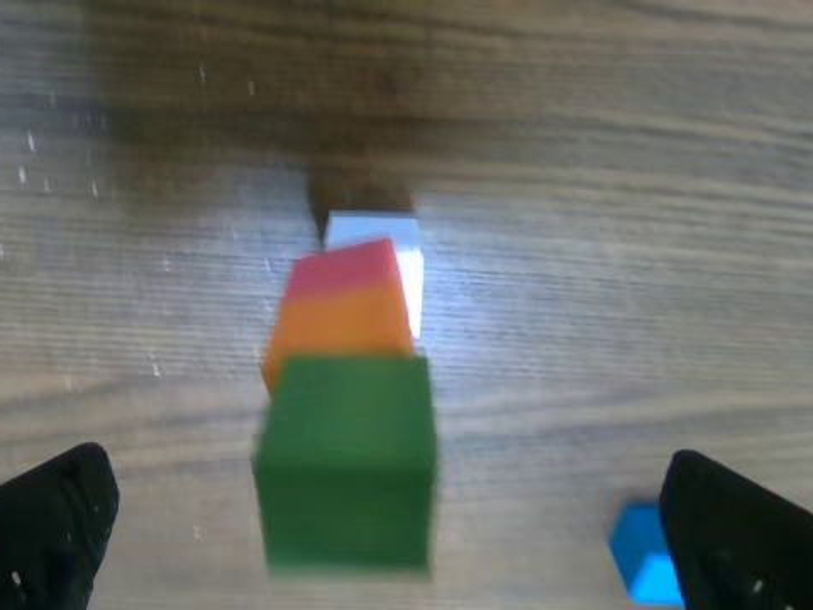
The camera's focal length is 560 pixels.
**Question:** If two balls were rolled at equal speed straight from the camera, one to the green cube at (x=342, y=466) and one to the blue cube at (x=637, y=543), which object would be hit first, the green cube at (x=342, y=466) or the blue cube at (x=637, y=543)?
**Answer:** The green cube

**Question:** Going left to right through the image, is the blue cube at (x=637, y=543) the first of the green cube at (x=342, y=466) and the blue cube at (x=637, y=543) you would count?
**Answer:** No

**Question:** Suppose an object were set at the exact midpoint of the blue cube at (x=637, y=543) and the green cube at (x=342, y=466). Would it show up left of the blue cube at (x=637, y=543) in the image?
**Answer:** Yes

